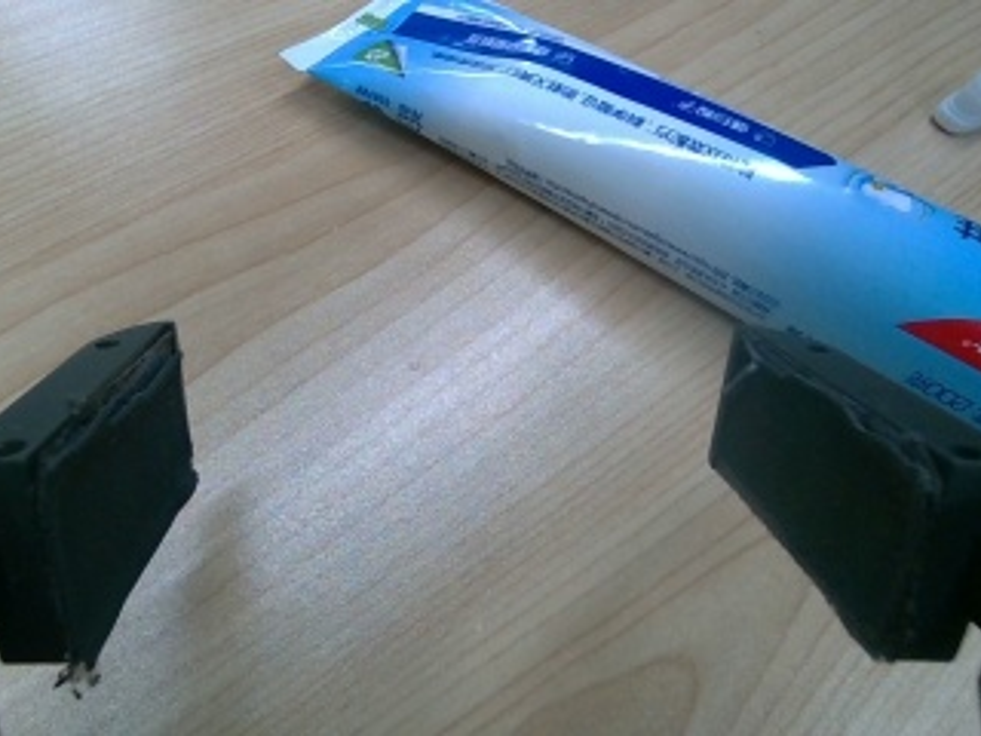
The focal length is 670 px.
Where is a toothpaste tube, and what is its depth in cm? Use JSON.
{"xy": [810, 246], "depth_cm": 12.7}
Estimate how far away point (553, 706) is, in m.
0.114
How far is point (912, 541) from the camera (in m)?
0.066
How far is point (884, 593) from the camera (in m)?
0.071
